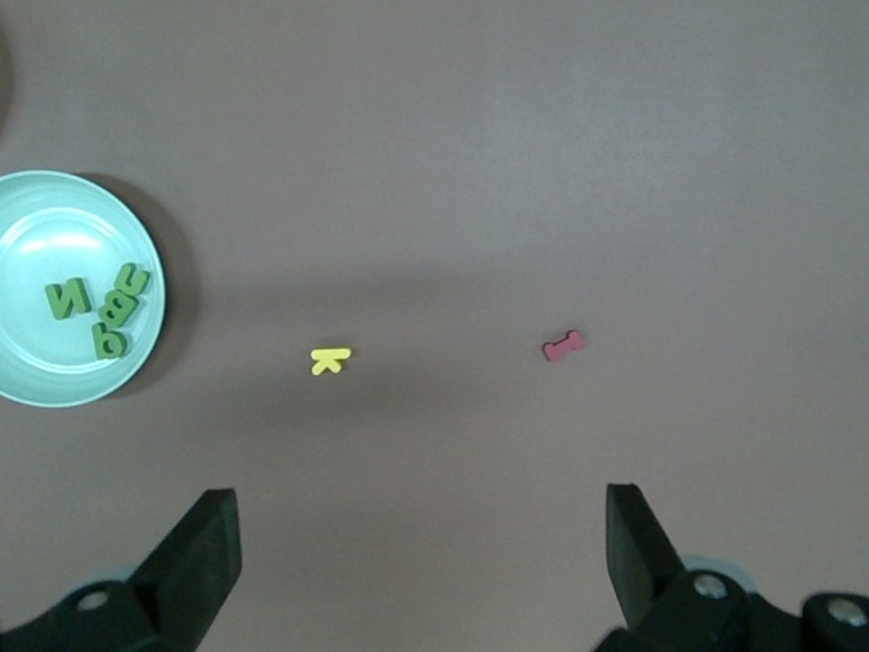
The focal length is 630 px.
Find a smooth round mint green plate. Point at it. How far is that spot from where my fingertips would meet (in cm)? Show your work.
Where the fingertips would meet: pixel (424, 495), depth: about 16.4 cm
Smooth round mint green plate: pixel (31, 232), depth: about 52.9 cm
Ahead = object depth - fingertip depth = 52.9 - 16.4 = 36.5 cm
Right of the fingertips: about -36.1 cm
Down from the fingertips: about -9.0 cm
Total distance = sqrt(ahead^2 + right^2 + down^2) = sqrt(36.5^2 + (-36.1)^2 + (-9.0)^2) = 52.1 cm
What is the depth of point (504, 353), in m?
0.534
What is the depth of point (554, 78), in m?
0.512
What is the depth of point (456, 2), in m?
0.508
